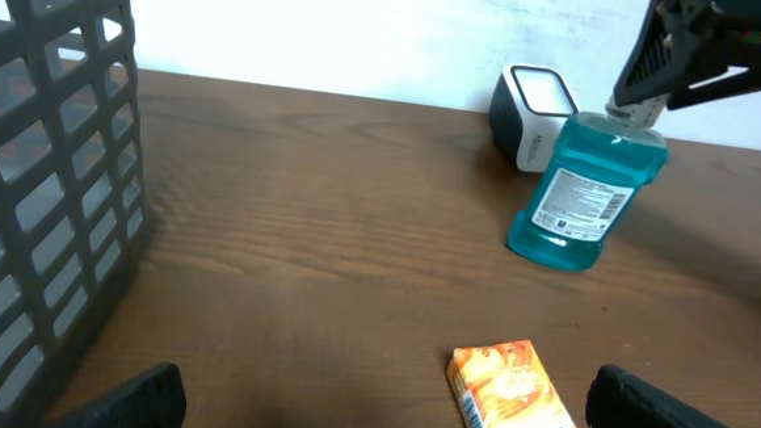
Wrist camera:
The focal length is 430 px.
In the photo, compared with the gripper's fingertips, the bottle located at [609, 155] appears higher.
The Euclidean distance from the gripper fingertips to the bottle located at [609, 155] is 266mm.
